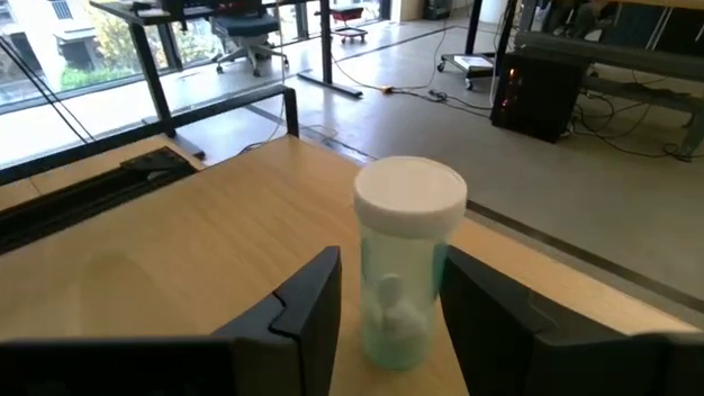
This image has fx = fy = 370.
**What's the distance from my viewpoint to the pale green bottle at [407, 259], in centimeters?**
Depth: 8.4 cm.

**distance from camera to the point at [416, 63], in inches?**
I'd estimate 142.4 in.

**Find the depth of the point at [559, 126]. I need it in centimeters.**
Roughly 227.1 cm from the viewpoint.

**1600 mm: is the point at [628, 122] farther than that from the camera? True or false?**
true

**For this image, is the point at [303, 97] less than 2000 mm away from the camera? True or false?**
false

